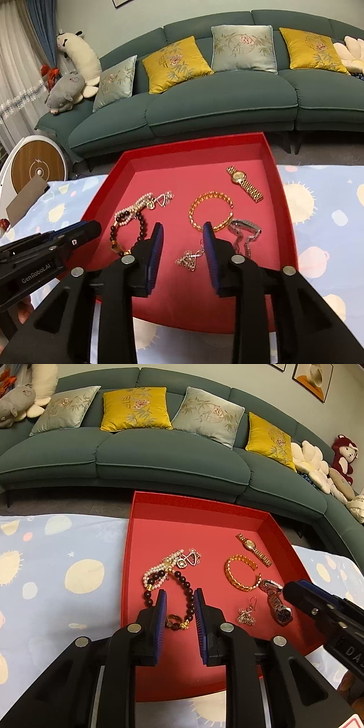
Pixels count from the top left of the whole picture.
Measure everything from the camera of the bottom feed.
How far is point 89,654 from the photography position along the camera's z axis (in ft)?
0.183

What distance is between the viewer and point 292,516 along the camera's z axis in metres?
0.932

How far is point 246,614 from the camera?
0.189 meters

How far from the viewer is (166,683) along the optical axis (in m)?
0.121

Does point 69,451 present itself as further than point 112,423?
No

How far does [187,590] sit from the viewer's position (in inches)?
7.58

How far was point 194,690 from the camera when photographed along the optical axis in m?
0.114

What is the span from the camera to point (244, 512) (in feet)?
0.924

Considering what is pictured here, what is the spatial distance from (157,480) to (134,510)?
1.653 ft

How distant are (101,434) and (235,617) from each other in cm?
93.9

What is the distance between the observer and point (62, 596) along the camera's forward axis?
0.504ft

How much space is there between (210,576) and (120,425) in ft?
3.167

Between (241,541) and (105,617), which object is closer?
(105,617)

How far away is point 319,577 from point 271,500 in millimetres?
624

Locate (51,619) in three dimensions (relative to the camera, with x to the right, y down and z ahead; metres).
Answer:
(-0.138, 0.076, 0.132)

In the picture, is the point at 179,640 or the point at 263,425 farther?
the point at 263,425

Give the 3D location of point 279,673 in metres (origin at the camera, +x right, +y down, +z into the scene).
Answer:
(0.037, 0.047, 0.044)

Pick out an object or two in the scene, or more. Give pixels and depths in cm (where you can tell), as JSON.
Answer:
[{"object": "red tray", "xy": [196, 677], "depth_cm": 13.1}, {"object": "pearl necklace", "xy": [156, 573]}, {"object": "green sofa", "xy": [152, 456], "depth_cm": 63.5}, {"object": "gold ring", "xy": [173, 620]}, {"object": "light blue patterned cloth", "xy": [26, 588]}, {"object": "dark bead bracelet", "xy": [189, 590]}]
